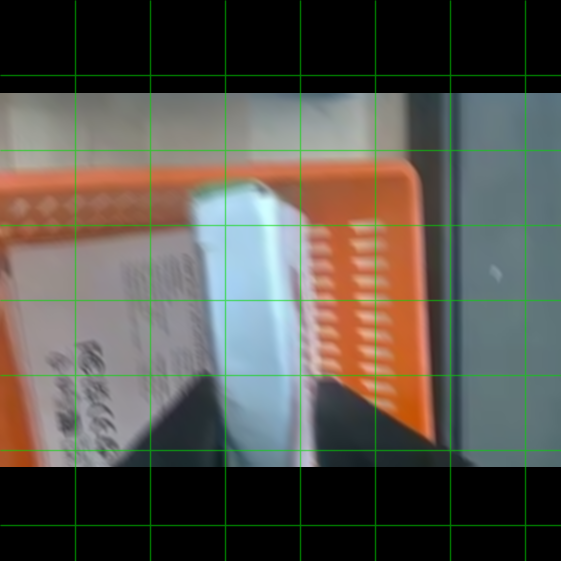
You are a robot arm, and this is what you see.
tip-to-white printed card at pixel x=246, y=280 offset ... left: 0.007 metres, up: 0.034 metres, back: 0.020 metres
